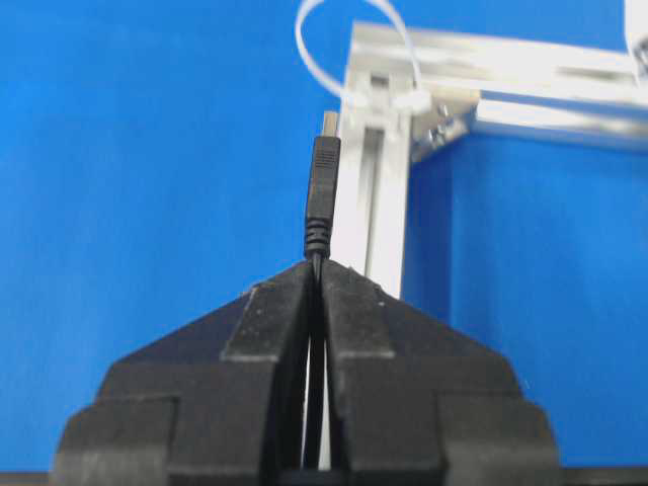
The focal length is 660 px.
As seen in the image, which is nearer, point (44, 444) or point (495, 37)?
point (44, 444)

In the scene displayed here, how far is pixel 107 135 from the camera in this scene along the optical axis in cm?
28.6

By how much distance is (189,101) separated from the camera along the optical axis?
29.6 centimetres

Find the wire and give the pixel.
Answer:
[322,182]

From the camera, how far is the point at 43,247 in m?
0.26

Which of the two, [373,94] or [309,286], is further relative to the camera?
[373,94]

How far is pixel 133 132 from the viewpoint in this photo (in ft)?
0.94

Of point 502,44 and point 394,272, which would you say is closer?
point 394,272

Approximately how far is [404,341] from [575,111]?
0.21 metres

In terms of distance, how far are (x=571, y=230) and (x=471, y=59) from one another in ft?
0.27

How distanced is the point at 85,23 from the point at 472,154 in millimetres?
196

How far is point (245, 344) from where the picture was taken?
10.2 cm

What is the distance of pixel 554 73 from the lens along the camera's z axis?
0.27m

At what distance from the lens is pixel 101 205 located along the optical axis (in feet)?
0.88

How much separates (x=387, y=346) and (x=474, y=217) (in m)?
0.18

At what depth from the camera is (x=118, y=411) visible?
82 mm

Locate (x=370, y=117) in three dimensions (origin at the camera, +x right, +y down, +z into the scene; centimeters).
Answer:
(1.9, -5.2, 25.4)

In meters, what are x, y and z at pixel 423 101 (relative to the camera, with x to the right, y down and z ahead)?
(0.040, -0.057, 0.251)
